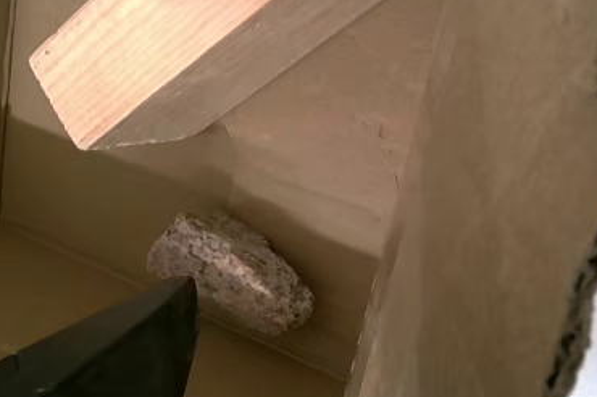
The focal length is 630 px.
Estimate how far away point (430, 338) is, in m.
0.077
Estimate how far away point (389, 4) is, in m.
0.218
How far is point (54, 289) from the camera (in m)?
0.260
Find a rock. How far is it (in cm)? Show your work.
Location: (246, 281)
Edge pixels: (166, 230), (309, 315)
Apparent span = √((309 − 166)² + (315 − 230)²) = 166 px
True span ≈ 6.4 cm
Depth = focal length × true span / apparent span = 630 × 6.4 / 166 = 24.3 cm
